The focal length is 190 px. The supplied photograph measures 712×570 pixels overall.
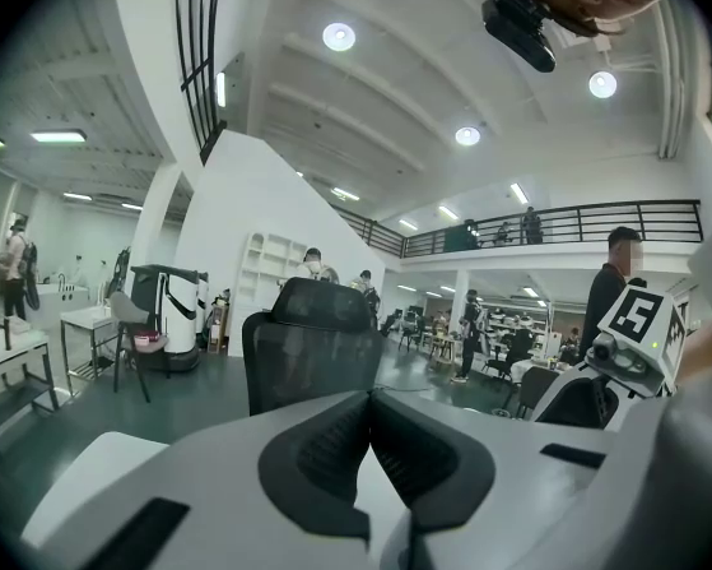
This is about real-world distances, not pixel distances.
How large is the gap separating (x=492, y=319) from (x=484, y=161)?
5.133 meters

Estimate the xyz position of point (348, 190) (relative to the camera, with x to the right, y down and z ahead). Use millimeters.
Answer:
(-411, -4683, 9077)

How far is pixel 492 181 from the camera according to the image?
515.7cm

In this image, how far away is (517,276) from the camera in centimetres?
426.3

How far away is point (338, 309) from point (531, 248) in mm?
4873

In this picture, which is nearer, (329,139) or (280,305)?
(280,305)

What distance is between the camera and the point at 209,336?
2587mm

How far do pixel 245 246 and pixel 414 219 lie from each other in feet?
27.756

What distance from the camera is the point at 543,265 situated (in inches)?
124.02

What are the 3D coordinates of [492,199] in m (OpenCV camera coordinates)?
(5.369, -3.481, 6.321)

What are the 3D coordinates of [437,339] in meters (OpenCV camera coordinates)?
(2.035, 1.370, 4.454)

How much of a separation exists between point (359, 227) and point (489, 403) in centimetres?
636.6

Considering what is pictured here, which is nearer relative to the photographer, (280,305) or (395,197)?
(280,305)

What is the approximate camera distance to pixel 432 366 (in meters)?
4.357

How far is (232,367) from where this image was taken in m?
2.319

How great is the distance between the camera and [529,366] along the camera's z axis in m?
1.594

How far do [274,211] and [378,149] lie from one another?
16.851ft

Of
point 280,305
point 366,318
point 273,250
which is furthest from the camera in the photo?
point 273,250

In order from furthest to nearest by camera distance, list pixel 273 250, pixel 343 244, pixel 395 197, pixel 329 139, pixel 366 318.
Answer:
pixel 395 197 → pixel 329 139 → pixel 343 244 → pixel 273 250 → pixel 366 318

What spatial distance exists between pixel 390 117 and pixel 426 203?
3.628 m

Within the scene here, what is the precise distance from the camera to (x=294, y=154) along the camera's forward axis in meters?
7.157

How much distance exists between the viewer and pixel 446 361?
401.0 cm

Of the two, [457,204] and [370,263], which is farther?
[457,204]
